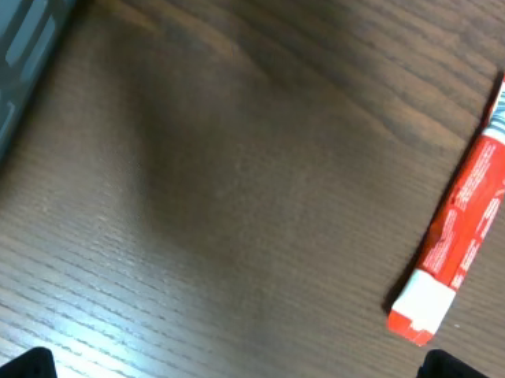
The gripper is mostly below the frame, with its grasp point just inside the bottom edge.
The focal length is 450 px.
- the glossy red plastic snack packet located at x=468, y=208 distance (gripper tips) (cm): 19.4
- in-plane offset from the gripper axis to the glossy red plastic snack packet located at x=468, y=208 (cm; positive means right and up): (12.6, -2.9)
